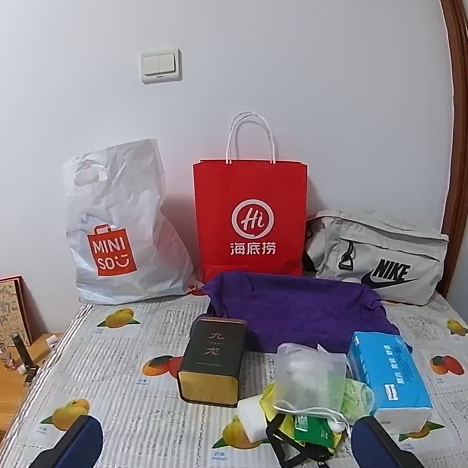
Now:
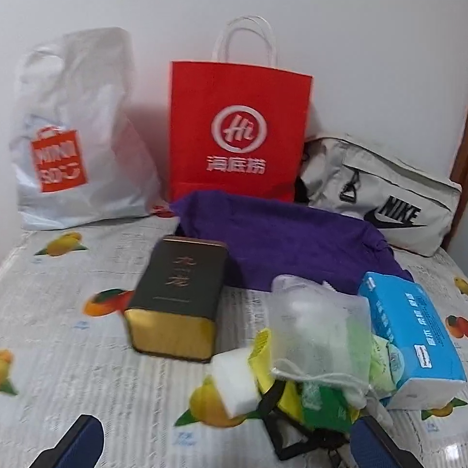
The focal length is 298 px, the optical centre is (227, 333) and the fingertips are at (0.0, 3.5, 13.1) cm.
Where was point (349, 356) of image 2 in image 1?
[328, 396]
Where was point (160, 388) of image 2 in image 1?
[202, 424]
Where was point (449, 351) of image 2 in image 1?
[417, 386]
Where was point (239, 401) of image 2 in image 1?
[255, 430]
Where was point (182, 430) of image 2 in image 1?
[217, 450]
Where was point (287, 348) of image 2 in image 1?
[285, 393]
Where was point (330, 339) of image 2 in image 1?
[316, 385]
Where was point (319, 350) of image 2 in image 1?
[308, 393]
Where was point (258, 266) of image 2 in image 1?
[271, 335]
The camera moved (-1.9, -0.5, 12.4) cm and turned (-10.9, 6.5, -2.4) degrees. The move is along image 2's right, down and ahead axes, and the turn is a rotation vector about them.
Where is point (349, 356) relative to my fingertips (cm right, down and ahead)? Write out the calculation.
In image 1: (328, 396)
Lens distortion: small
With the camera's turn undone = (328, 396) rotated by (10.9, -6.5, 2.4) degrees = (288, 341)
Disparity in x = 288 − 349 = -61 px
Pixels from centre = 288 − 227 = 61 px
Depth = (focal length × move right − pixels from centre × move ahead) ÷ disparity = (298 × (-1.9) − 61 × 12.4) ÷ (-61) = (-566.2 − 756.4) ÷ (-61) = -1322.6 ÷ (-61) = 21.7 cm
Right of the camera ≈ 9.3 cm
Down from the camera ≈ 1.8 cm
Offset = (right, down, depth) − fingertips = (9.3, 1.8, 21.7) − (0.0, 3.5, 13.1) = (9.3, -1.7, 8.6) cm
Is that point where the fingertips would close? no
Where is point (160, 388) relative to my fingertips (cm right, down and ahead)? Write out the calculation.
In image 1: (202, 424)
Lens distortion: too large to triangulate
Estimated depth ≈ 26.1 cm
Right of the camera ≈ -6.1 cm
Down from the camera ≈ 5.0 cm
Offset = (right, down, depth) − fingertips = (-6.1, 5.0, 26.1) − (0.0, 3.5, 13.1) = (-6.1, 1.5, 13.0) cm
Is that point where the fingertips would close? no
